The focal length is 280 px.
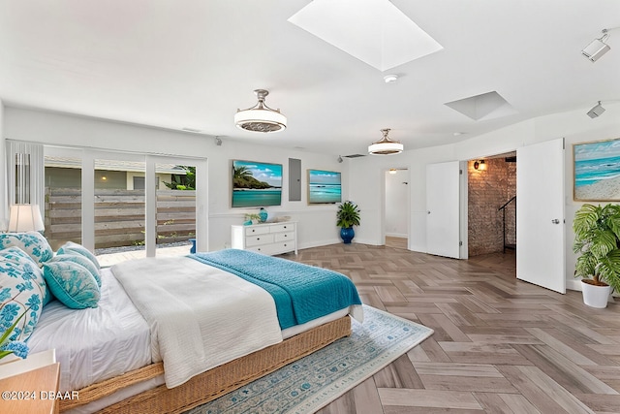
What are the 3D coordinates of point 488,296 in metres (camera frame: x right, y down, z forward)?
(2.23, 1.11, 3.50)

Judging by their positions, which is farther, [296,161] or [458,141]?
[296,161]

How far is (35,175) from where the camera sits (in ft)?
11.7

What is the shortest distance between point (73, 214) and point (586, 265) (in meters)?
6.54

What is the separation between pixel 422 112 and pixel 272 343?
3.28 meters

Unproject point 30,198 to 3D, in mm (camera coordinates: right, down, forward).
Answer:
(-3501, -109, 3518)

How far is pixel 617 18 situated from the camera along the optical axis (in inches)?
70.6

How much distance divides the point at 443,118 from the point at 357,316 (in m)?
3.02

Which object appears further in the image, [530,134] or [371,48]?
[530,134]

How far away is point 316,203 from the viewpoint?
7.04 meters

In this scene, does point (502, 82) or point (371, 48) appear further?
point (502, 82)

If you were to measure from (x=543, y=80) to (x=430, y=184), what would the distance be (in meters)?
3.39

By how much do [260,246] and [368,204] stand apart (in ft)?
10.8

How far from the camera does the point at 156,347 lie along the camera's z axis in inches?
60.3

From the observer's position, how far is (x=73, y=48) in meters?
2.10

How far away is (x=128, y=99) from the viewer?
3125mm

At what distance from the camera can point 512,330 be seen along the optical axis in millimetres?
2605

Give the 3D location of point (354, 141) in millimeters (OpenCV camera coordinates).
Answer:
(854, -1276, 5441)

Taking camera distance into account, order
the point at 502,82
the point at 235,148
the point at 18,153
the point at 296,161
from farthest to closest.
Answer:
1. the point at 296,161
2. the point at 235,148
3. the point at 18,153
4. the point at 502,82

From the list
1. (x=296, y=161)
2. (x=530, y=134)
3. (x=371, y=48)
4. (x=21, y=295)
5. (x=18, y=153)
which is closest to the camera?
(x=21, y=295)

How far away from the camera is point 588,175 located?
3605mm

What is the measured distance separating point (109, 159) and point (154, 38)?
9.56 ft

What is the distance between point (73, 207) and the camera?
389cm
